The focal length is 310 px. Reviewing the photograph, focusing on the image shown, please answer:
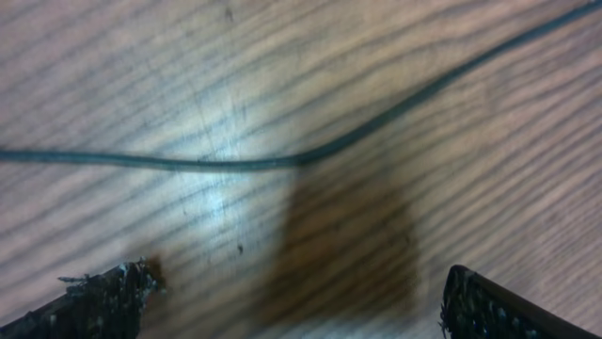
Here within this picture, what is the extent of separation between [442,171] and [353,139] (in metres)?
0.036

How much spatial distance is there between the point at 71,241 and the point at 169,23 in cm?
8.4

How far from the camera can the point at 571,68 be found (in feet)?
0.395

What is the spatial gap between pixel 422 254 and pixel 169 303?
0.092 metres

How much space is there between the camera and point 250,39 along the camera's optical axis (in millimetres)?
112

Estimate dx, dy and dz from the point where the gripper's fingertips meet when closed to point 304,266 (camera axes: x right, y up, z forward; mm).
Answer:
(2, 0, 14)

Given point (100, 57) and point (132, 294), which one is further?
point (100, 57)

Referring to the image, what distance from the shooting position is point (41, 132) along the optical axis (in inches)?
4.12

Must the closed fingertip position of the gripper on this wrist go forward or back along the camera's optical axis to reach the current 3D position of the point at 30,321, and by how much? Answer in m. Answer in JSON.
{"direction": "back", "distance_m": 0.037}

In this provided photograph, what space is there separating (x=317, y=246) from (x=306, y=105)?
0.051m

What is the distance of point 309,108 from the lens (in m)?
0.112

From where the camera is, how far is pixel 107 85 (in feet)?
0.351

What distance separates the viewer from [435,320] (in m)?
0.111

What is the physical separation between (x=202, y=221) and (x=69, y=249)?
0.046 m

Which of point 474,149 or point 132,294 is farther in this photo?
point 474,149

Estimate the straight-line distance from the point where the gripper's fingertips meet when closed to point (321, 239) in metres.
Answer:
0.019

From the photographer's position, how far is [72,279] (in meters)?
0.103

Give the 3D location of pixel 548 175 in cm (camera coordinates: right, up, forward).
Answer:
(9.7, -0.3, 11.7)

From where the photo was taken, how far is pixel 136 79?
0.354ft

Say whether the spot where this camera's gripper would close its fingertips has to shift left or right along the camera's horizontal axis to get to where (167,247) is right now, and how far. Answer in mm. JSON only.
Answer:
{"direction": "left", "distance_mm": 45}

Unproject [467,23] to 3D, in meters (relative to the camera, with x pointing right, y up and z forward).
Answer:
(0.066, 0.056, 0.118)

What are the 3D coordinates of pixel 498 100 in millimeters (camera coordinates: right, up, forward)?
(77, 26, 117)

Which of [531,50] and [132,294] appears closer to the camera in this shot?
[132,294]

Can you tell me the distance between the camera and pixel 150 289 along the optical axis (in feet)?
0.341

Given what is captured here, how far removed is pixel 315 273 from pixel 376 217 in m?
0.030
